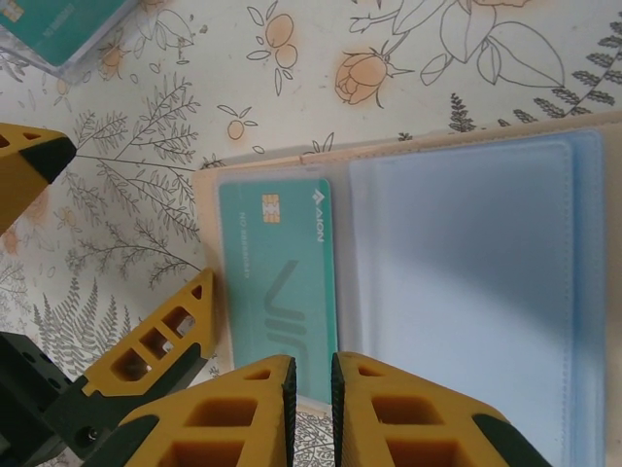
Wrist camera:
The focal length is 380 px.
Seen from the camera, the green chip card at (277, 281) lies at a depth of 6 inches.
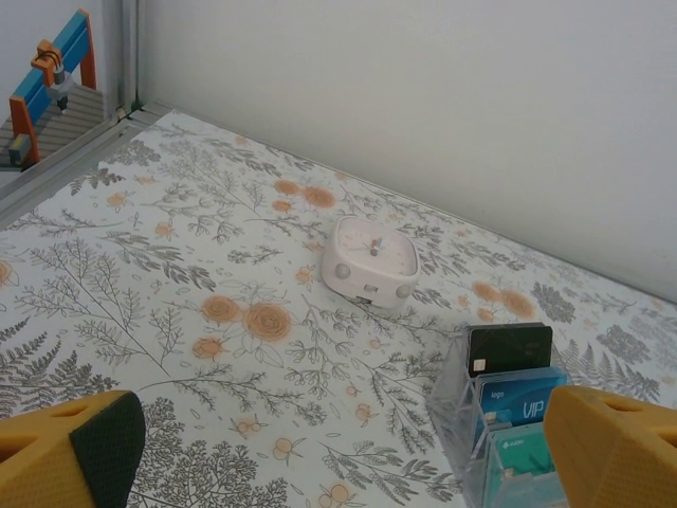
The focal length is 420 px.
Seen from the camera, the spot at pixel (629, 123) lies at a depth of 20 inches.
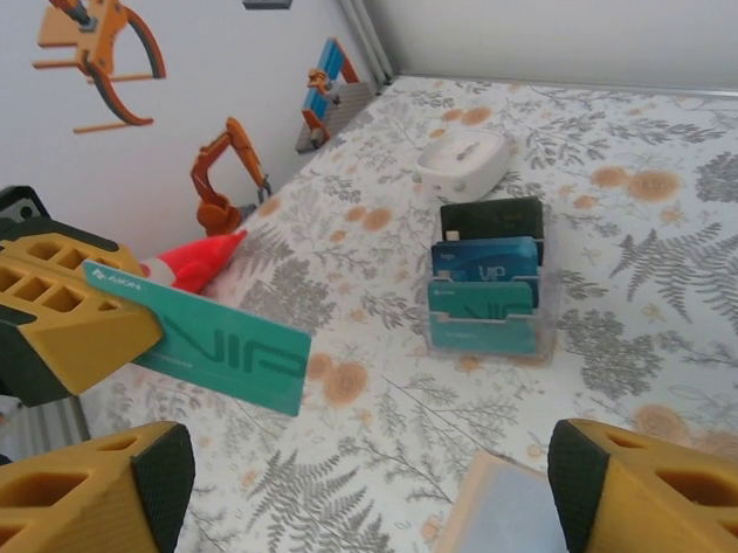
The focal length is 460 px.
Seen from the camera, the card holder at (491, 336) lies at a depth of 15 inches.
